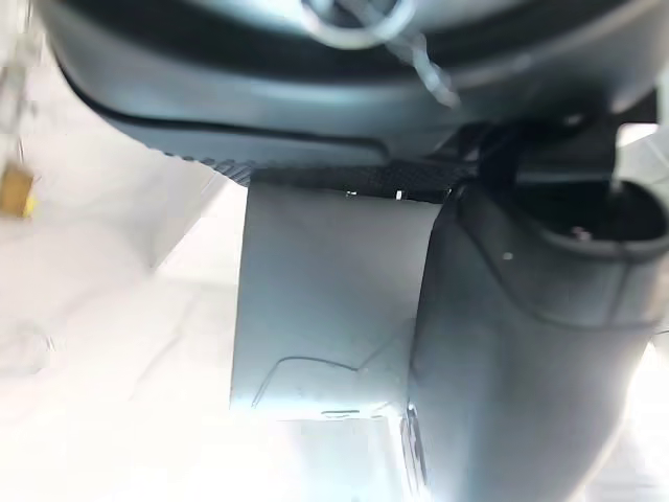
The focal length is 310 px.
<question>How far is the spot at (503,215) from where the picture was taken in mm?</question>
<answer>Depth: 49 millimetres.</answer>
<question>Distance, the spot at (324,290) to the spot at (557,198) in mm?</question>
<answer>About 53 millimetres, straight-line.</answer>
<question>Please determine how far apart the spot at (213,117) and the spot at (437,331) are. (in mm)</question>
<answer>Approximately 57 millimetres.</answer>
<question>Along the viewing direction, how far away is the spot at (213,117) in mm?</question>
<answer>Roughly 51 millimetres.</answer>
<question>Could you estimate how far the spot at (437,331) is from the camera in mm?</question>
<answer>Roughly 65 millimetres from the viewpoint.</answer>
